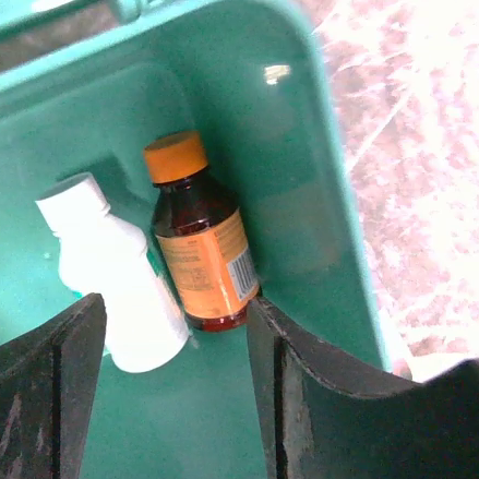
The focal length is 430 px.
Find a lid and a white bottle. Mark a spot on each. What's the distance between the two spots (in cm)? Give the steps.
Lid: at (176, 155), depth ≈ 19.4 cm
White bottle: at (103, 261), depth ≈ 19.5 cm
Difference across the image ≈ 5.8 cm
Depth difference = 19.5 - 19.4 = 0.1 cm
Straight-line distance = √(difference across the image² + depth difference²) = √(5.8² + 0.1²) = 5.8 cm
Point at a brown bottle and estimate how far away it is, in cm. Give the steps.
Pixel: (198, 225)
Edges: (161, 245), (240, 218)
Apparent size = √((240 - 161)² + (245 - 218)²) = 83 px
Real size ≈ 4.1 cm
Depth = focal length · real size / apparent size = 430 · 4.1 / 83 = 21.2 cm
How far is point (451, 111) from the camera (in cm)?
27.2
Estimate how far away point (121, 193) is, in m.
0.23
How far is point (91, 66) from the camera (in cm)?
20.6
